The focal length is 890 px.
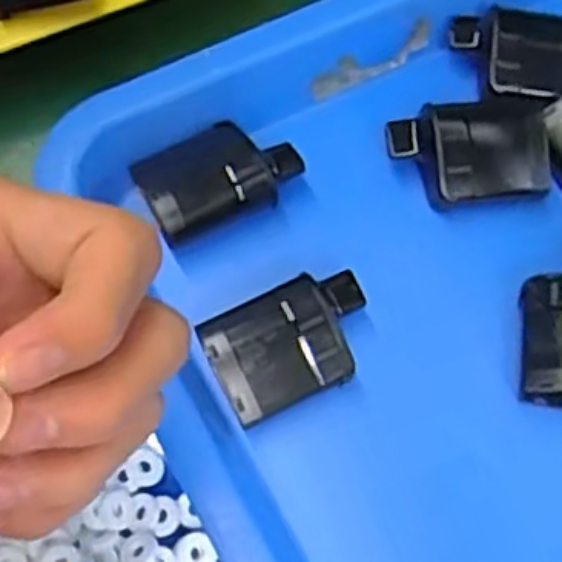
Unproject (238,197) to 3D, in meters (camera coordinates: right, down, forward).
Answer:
(-0.015, -0.029, 0.310)

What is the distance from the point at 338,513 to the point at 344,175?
12.4 centimetres

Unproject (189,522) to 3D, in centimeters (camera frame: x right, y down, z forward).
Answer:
(-3.2, 8.4, 30.5)

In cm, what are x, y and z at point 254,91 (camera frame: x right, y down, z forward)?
(-1.0, -7.0, 33.0)

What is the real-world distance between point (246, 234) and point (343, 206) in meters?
0.038

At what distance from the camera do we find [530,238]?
1.052 feet

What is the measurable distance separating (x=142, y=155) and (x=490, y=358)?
0.143m

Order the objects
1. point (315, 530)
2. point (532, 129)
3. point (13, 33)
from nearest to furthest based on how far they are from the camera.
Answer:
1. point (315, 530)
2. point (532, 129)
3. point (13, 33)

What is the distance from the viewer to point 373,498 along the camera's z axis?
296 millimetres

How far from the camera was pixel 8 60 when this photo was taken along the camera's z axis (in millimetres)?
403

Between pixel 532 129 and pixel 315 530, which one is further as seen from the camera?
pixel 532 129

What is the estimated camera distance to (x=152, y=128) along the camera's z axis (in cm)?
31.7

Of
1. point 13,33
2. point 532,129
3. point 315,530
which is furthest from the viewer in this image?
point 13,33

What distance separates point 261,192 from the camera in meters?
0.313

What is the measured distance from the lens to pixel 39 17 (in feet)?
1.172

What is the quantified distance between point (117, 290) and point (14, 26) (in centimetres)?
22.2

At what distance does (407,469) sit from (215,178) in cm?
12.0

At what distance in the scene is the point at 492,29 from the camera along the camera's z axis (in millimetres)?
337

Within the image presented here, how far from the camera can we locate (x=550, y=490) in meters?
0.302

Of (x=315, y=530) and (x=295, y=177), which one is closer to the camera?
(x=315, y=530)

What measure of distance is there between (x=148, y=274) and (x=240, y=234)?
0.138 metres

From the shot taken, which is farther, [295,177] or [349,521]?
[295,177]

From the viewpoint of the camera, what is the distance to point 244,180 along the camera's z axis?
0.309m
